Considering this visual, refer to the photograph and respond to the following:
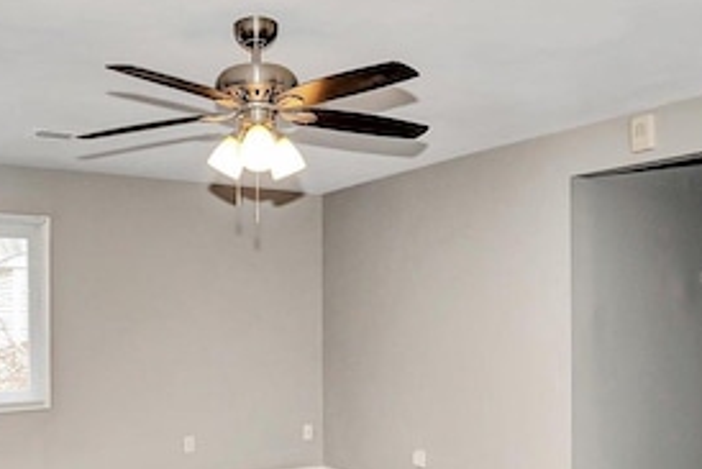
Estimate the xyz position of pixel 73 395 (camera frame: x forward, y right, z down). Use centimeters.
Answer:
(581, -196, 114)

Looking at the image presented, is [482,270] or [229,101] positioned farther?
[482,270]

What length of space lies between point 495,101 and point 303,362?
338 cm

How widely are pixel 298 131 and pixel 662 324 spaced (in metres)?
2.48

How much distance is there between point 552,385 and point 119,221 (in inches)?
127

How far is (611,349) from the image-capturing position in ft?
16.2

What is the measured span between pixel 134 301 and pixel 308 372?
5.26ft

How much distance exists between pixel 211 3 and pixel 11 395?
392 cm

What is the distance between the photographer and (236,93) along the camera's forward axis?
9.29 ft

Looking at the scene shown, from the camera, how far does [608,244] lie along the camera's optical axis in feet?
16.2

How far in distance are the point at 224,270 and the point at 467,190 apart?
2082mm

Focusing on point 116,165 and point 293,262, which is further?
point 293,262

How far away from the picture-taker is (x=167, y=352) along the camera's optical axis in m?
6.25

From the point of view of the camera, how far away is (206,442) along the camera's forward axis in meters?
6.37

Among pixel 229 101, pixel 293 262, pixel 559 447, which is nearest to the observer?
pixel 229 101

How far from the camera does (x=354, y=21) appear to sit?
2959mm

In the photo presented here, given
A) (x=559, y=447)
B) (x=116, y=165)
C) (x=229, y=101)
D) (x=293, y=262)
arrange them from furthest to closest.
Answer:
(x=293, y=262) → (x=116, y=165) → (x=559, y=447) → (x=229, y=101)

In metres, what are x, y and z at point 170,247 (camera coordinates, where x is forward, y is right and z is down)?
(6.31, -1.38, 0.10)

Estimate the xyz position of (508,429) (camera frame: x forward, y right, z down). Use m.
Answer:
(5.17, 0.94, 1.17)

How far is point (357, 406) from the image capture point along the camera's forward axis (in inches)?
257

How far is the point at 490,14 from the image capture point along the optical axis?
2.96 metres

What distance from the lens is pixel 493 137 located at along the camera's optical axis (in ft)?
16.5
